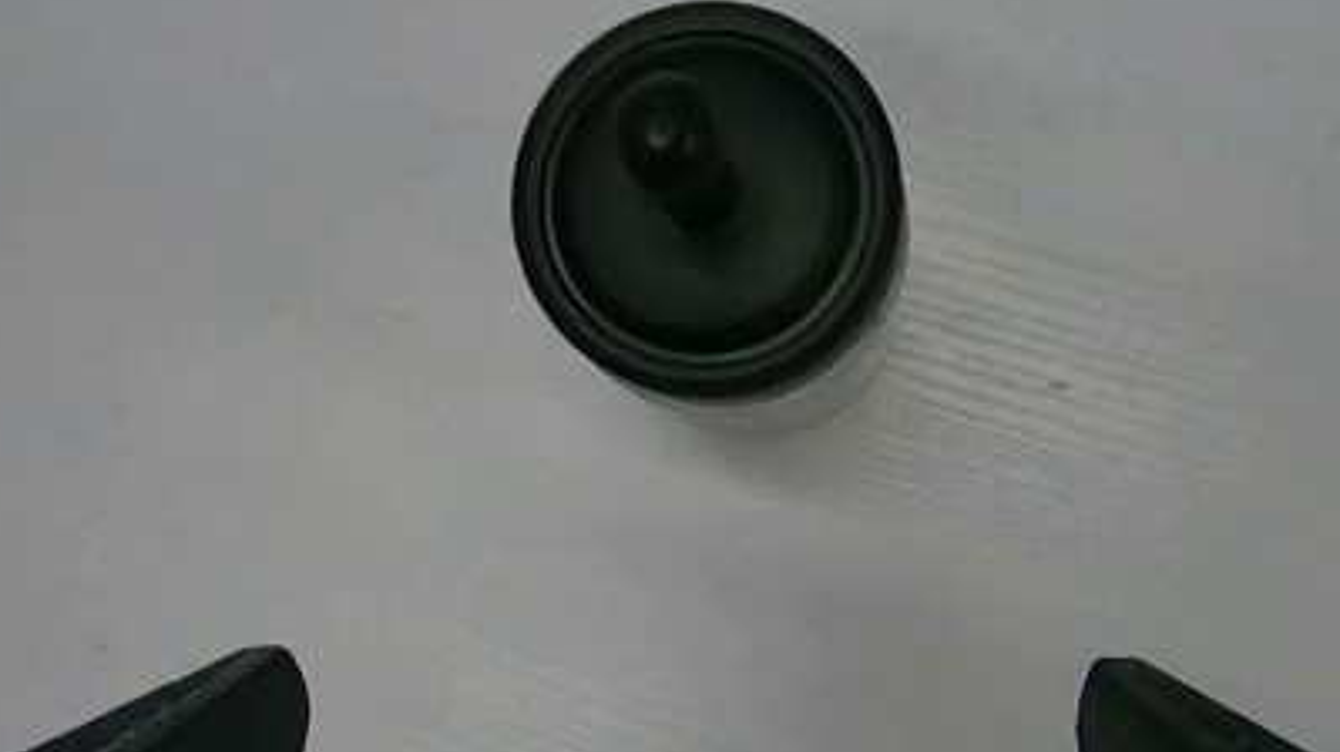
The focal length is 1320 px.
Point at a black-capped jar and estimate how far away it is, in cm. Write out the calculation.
Location: (710, 216)
Edges: (662, 401), (763, 11)
Size in pixels = √((763 - 662)² + (401 - 11)²) = 403 px
Actual size ≈ 6.0 cm
Depth = focal length × actual size / size in pixels = 1320 × 6.0 / 403 = 19.7 cm
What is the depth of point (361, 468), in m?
0.319
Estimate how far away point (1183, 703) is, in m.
0.124
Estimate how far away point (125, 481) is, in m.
0.325
